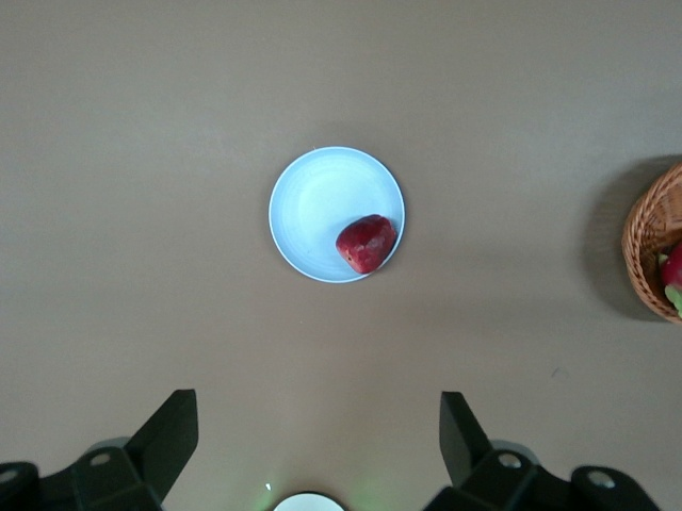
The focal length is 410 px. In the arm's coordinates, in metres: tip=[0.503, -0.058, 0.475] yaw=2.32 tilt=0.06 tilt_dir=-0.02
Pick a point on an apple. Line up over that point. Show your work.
Apple: pixel (366, 242)
Spot straight below the gripper: (350, 265)
Error right in the picture ≈ 0.022 m
Error up in the picture ≈ 0.033 m
Picture right, in the arm's axes = (cos(yaw), sin(yaw)) = (cos(2.32), sin(2.32)) = (-0.681, 0.732)
Picture up, in the arm's axes = (-sin(yaw), cos(yaw)) = (-0.732, -0.681)
Move = error right * picture right + error up * picture up = 0.022 * (-0.681, 0.732) + 0.033 * (-0.732, -0.681) = (-0.039, -0.006) m
New position = tip + move = (0.503, -0.058) + (-0.039, -0.006) = (0.464, -0.064) m
Distance to move = sqrt((-0.039)^2 + (-0.006)^2) = 0.039 m
Lined up already (within 0.02 m)? 0.039 >= 0.02, so no
